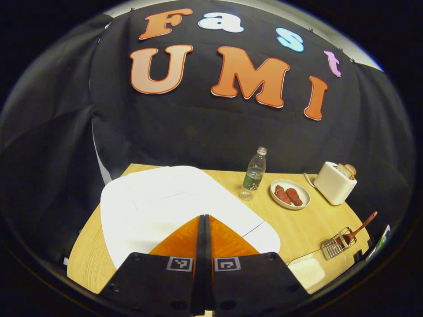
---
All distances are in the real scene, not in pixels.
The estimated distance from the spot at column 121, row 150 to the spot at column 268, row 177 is 852 millimetres.
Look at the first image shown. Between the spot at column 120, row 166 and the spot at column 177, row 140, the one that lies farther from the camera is the spot at column 120, row 166.
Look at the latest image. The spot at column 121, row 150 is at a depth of 720 millimetres.
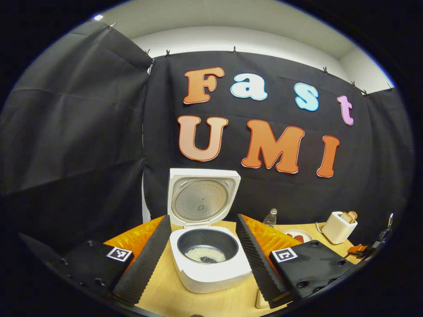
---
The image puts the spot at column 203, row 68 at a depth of 780 millimetres.
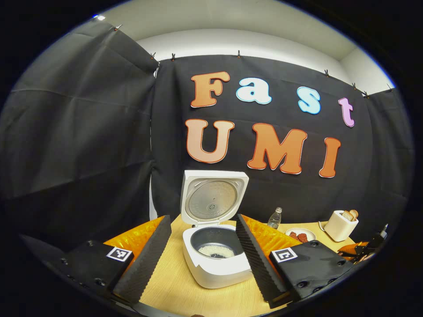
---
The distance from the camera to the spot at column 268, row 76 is 729 millimetres.
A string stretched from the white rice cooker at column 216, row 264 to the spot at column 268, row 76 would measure 1104 millimetres.
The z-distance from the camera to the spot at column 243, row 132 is 817 millimetres.
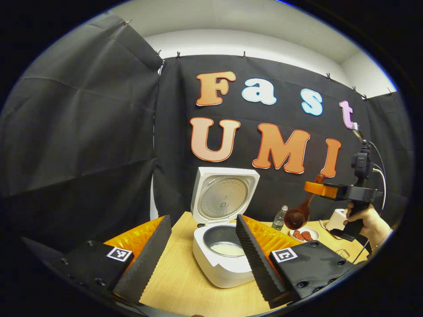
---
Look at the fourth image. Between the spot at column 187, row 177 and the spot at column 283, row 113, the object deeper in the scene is the spot at column 187, row 177.
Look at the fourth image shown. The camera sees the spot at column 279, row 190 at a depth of 794 millimetres.
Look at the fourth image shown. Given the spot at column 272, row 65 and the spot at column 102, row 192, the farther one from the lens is the spot at column 272, row 65.
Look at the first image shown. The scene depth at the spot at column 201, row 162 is 730 millimetres.
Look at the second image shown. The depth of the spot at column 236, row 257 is 313 millimetres.
